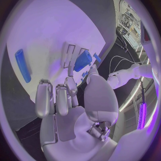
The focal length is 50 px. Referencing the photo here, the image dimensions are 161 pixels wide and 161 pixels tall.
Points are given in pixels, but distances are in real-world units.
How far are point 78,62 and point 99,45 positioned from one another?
16.2 centimetres

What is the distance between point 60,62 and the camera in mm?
112

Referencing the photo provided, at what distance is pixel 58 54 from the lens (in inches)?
3.61

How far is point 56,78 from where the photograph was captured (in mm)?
145

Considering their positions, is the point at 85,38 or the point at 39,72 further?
the point at 85,38

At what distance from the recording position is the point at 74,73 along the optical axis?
0.21 metres

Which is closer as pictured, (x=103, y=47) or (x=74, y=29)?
(x=74, y=29)

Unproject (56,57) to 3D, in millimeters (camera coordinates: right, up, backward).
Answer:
(-51, 42, -93)

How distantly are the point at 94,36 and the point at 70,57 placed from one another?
0.11 meters

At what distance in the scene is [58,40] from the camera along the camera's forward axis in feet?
0.23

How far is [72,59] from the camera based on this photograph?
0.12 m

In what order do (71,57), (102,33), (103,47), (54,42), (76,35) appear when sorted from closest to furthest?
(54,42) → (76,35) → (71,57) → (102,33) → (103,47)

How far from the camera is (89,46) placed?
14.7cm

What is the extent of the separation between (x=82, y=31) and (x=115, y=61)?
0.77 meters

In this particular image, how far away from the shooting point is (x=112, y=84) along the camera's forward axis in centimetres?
28.9

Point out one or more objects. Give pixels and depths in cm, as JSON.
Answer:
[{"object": "blue cylinder", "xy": [82, 60], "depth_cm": 11.5}]

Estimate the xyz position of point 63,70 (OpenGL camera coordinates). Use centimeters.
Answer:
(-5.1, 2.5, -14.3)

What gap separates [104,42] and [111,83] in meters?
0.24
